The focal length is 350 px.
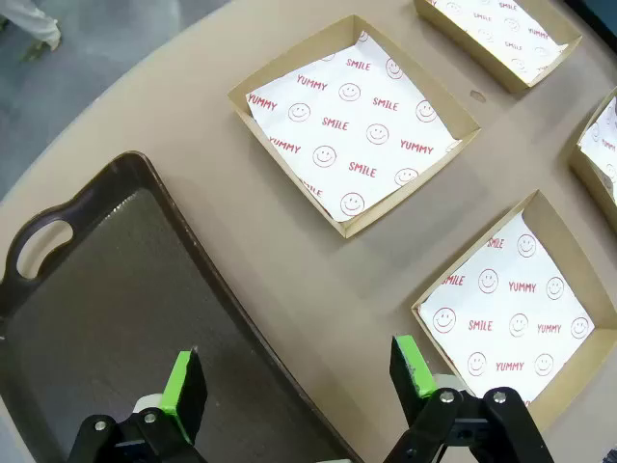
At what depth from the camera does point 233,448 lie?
22.9 cm

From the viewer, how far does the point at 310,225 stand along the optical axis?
25.7cm

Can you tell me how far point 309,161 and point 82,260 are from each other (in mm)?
215

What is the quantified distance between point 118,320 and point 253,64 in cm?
25.0

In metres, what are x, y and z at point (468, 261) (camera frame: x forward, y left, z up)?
(0.239, -0.123, -0.017)

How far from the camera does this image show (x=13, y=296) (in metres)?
0.262

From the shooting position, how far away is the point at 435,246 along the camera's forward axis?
0.246 m

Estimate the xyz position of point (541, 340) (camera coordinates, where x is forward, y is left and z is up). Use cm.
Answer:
(22.3, -18.9, -8.1)

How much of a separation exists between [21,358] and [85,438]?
303 mm

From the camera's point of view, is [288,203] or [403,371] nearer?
[403,371]

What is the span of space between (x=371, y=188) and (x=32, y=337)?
345mm

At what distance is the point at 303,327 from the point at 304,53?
8.59 inches

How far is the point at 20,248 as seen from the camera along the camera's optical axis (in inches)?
9.76

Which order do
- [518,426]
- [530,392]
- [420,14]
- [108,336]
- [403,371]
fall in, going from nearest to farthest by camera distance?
[518,426] → [403,371] → [530,392] → [108,336] → [420,14]

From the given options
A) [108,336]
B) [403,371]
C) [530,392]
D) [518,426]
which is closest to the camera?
[518,426]

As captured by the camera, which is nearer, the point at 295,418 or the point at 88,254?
the point at 295,418

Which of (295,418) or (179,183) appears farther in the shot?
(179,183)

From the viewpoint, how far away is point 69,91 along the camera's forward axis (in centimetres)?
112.0

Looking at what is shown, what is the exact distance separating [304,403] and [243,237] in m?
0.130

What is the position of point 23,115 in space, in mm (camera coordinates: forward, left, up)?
(1140, 1253, 553)

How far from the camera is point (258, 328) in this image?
0.249m

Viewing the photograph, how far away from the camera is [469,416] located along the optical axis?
8.5cm

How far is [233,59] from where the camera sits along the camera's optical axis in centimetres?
28.9
